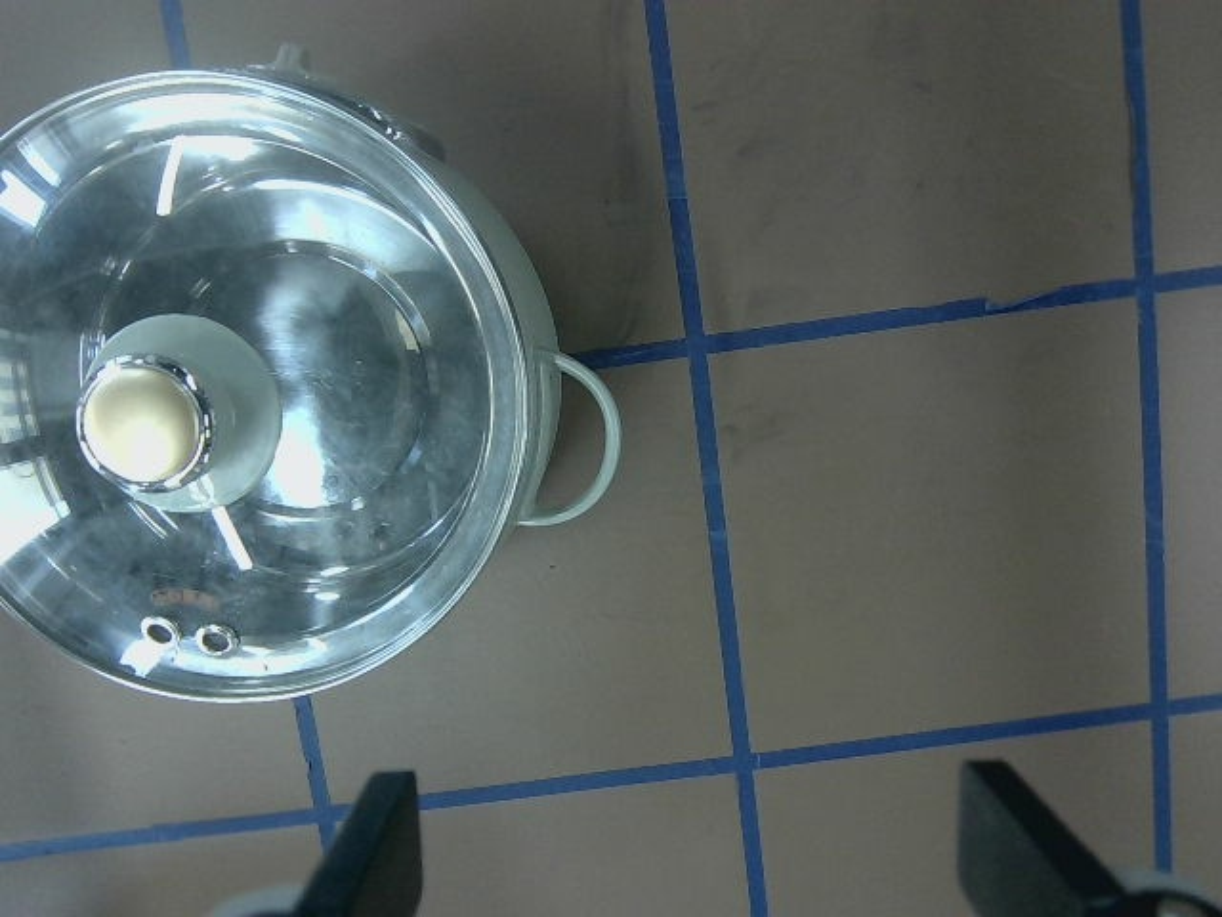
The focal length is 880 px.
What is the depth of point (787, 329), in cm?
46.4
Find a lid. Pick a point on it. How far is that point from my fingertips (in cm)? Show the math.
Where the fingertips would meet: pixel (682, 784), depth: about 16.0 cm
Lid: pixel (298, 421), depth: about 35.9 cm
Ahead = object depth - fingertip depth = 35.9 - 16.0 = 19.9 cm
Right of the fingertips: about -14.2 cm
Down from the fingertips: about -7.3 cm
Total distance = sqrt(ahead^2 + right^2 + down^2) = sqrt(19.9^2 + (-14.2)^2 + (-7.3)^2) = 25.5 cm
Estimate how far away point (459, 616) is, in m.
0.49
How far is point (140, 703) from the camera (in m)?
0.50
